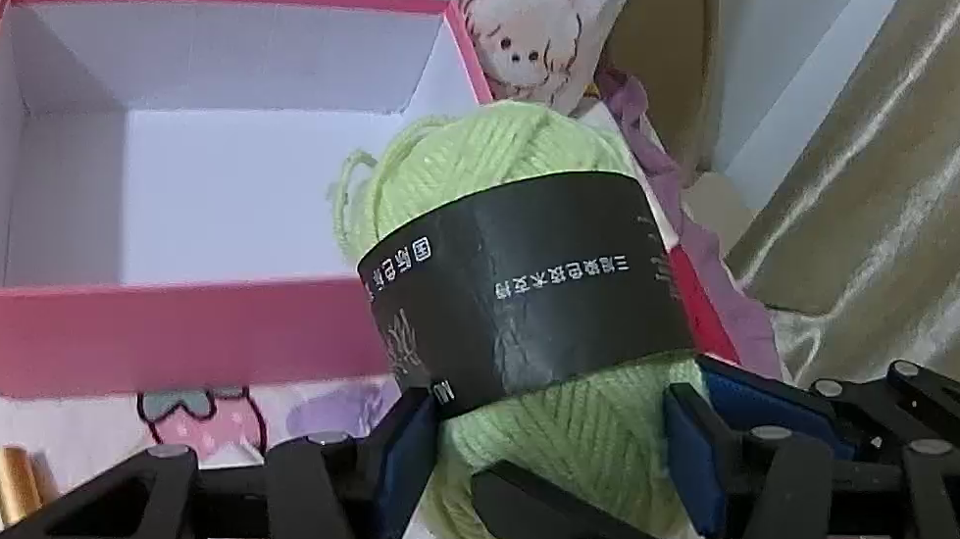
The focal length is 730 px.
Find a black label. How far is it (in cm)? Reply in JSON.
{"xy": [528, 285], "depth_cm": 14.1}
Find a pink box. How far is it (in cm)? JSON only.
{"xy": [152, 148], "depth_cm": 40.8}
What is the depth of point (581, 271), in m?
0.143
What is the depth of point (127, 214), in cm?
37.8
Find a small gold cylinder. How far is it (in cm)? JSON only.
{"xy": [16, 484], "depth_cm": 25.6}
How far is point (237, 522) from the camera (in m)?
0.089
